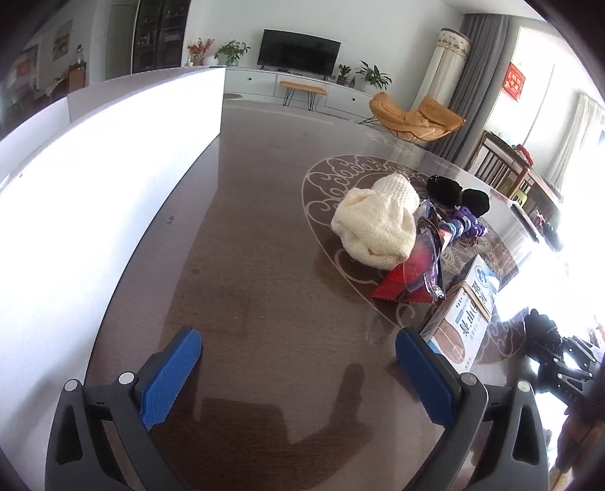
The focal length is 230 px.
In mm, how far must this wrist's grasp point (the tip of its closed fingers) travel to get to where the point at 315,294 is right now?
25

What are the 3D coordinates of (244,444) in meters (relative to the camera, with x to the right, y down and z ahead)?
(-0.025, 0.087, 0.084)

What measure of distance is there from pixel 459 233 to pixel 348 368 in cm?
20.9

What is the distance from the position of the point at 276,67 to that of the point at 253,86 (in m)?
0.390

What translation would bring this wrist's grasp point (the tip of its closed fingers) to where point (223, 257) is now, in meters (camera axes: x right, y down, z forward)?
(-0.049, -0.038, 0.021)

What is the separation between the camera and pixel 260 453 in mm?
82

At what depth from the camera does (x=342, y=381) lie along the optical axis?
11.5 cm

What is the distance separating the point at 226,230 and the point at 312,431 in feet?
0.470

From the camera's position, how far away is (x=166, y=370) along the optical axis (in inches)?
2.92

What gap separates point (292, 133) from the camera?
32.0 cm

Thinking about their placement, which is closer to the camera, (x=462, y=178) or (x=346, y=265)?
(x=346, y=265)

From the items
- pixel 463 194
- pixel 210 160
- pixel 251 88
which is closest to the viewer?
pixel 210 160

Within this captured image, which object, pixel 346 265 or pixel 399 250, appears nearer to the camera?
pixel 399 250

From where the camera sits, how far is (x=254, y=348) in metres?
0.118

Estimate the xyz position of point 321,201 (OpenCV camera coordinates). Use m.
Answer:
(0.023, -0.057, 0.214)

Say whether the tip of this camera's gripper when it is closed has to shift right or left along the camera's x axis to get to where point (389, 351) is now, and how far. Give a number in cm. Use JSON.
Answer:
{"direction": "right", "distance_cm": 5.9}

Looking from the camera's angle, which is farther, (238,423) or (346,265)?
(346,265)

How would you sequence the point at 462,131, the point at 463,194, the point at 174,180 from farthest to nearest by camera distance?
1. the point at 462,131
2. the point at 463,194
3. the point at 174,180

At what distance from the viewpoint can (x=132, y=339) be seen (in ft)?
0.334

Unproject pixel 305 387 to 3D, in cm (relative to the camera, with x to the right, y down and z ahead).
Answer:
(0.5, 6.6, 10.9)

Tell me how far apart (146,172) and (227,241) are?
0.081 m

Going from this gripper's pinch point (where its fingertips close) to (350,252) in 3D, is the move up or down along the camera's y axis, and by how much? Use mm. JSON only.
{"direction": "up", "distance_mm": 41}

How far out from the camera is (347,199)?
0.520 ft

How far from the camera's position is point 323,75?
6.755 feet

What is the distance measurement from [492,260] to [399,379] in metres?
0.248

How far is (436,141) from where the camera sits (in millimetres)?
2070

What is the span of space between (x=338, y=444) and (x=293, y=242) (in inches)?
5.40
